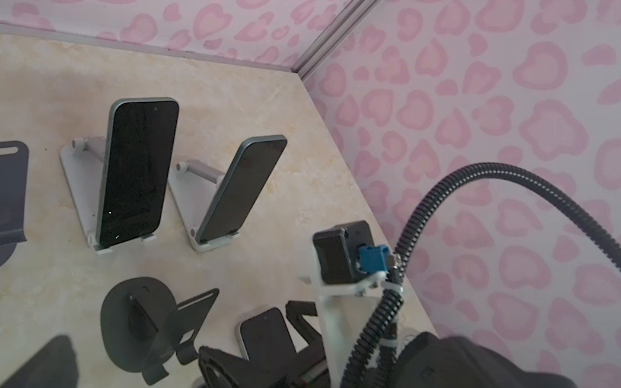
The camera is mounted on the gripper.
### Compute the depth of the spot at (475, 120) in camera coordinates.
approx. 0.723 m

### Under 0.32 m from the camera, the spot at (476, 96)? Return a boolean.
false

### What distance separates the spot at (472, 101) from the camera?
approx. 0.719 m

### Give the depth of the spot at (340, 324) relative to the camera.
approx. 0.261 m

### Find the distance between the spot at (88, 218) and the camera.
approx. 0.398 m

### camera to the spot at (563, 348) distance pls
approx. 0.715 m

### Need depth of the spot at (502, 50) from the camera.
approx. 0.675 m

